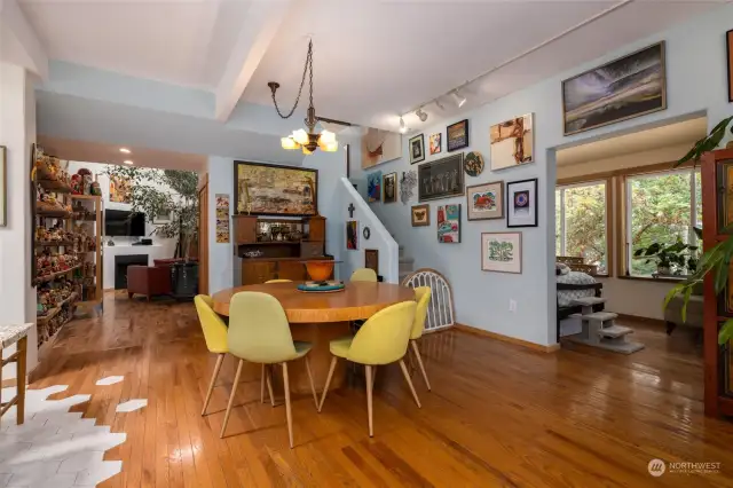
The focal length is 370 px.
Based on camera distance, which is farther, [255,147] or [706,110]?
[255,147]

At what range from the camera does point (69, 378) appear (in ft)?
10.1

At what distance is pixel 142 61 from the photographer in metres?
3.50

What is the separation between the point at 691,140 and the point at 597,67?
2.59 m

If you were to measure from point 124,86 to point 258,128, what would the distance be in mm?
1467

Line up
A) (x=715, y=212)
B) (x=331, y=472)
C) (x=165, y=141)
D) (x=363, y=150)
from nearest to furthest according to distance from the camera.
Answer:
(x=331, y=472) < (x=715, y=212) < (x=165, y=141) < (x=363, y=150)

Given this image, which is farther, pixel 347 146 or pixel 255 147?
pixel 347 146

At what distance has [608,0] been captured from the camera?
265 centimetres

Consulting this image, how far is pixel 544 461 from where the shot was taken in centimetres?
189

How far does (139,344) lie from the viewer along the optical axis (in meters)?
4.12

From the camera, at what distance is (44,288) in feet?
13.9

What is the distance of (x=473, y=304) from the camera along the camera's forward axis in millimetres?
4668

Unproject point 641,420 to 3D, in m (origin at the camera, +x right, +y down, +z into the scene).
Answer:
(1.74, 1.11, 2.30)

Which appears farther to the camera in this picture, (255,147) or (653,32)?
(255,147)

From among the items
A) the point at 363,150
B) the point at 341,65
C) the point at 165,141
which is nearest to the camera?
the point at 341,65

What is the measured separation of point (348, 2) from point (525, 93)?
92.4 inches

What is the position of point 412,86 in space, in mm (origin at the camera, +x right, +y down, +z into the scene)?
(516, -1750, 4062)

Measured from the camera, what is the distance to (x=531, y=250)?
3.98 m

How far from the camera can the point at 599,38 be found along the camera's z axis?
3111mm

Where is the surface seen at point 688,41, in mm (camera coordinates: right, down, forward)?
(2514, -1576, 2850)

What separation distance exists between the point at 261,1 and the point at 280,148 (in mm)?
3059

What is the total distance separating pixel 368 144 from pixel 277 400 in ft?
16.0

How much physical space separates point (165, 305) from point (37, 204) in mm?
3585
